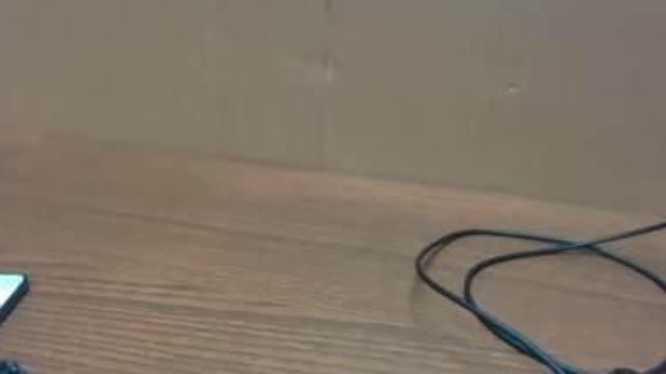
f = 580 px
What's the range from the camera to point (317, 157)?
Approximately 65.4 centimetres
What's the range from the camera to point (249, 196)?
Approximately 58.8 centimetres
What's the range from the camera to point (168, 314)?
Approximately 40.8 centimetres
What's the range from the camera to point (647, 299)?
Approximately 44.2 centimetres
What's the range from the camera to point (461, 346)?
Approximately 38.7 centimetres
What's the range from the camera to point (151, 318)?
Approximately 40.3 centimetres
